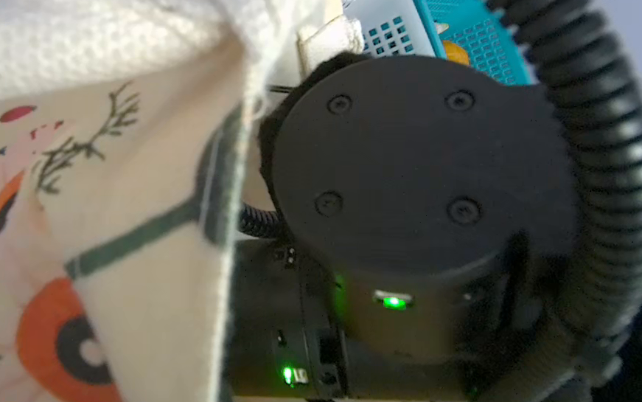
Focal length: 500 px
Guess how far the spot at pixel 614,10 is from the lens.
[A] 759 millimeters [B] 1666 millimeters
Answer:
A
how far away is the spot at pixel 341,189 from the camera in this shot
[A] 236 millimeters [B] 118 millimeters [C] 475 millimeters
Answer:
B
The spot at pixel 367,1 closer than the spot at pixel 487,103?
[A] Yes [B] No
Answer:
B
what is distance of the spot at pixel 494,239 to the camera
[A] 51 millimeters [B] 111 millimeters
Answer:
B
